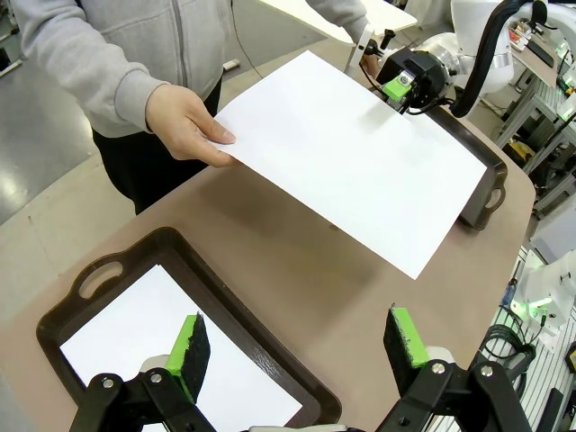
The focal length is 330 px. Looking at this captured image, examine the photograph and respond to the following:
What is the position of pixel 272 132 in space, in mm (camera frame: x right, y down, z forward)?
(-16, -102, 383)

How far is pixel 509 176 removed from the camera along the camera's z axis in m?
0.743

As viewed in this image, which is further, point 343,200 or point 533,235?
point 533,235

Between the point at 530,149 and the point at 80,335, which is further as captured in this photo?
the point at 530,149

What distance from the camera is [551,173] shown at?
189.7 cm

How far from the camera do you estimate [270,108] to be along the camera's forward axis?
39.7 cm

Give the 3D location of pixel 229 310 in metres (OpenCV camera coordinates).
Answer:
(-0.082, 0.135, 0.456)

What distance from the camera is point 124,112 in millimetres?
352

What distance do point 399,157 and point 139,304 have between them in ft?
1.364

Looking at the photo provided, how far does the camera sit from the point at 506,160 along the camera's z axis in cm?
77.3

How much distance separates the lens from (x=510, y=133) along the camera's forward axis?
1748mm

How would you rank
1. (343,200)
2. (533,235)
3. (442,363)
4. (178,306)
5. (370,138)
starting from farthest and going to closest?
(533,235), (178,306), (370,138), (343,200), (442,363)

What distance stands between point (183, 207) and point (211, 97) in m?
0.319

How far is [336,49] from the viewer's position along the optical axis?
249.0cm

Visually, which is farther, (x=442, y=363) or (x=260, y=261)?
(x=260, y=261)

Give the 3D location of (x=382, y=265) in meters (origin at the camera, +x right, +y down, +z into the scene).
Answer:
(0.169, 0.083, 0.543)

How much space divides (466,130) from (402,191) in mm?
520

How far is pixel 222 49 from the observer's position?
59.1 centimetres

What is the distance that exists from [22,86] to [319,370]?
2.729 m

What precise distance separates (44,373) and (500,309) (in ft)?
3.288

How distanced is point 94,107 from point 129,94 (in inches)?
2.57

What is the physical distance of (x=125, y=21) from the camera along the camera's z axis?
39.3 cm

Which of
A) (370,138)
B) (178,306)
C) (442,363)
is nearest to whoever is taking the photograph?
(442,363)
